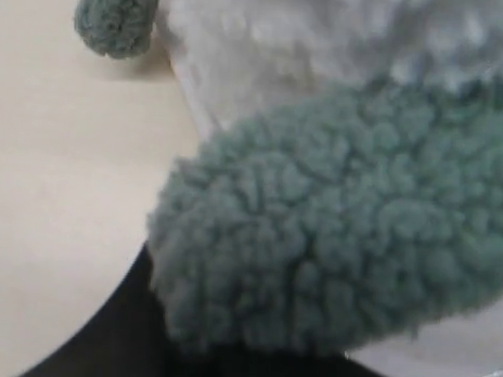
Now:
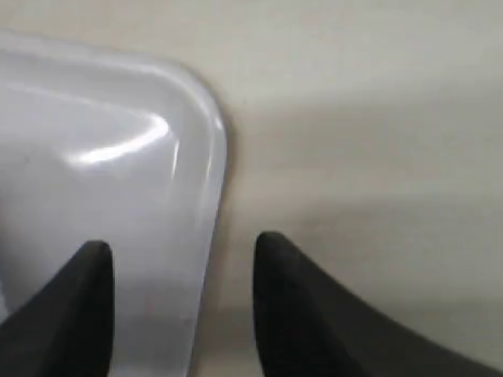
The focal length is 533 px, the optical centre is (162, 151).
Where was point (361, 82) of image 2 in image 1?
out of view
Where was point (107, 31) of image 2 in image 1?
out of view
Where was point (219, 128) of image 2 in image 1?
out of view
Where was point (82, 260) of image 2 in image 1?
on the gripper
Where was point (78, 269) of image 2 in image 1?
on the gripper
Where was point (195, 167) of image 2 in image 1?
out of view
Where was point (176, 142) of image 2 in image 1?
out of view
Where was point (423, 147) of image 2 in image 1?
out of view
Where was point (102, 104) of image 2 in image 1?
out of view
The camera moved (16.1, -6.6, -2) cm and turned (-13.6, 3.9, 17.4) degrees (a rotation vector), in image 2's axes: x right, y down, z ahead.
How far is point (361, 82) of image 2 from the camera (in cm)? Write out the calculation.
Same point in image 1: out of view, so can't triangulate
Estimated depth ≈ 17.3 cm
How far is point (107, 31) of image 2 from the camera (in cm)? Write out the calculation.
Same point in image 1: out of view, so can't triangulate
Estimated depth ≈ 19.5 cm
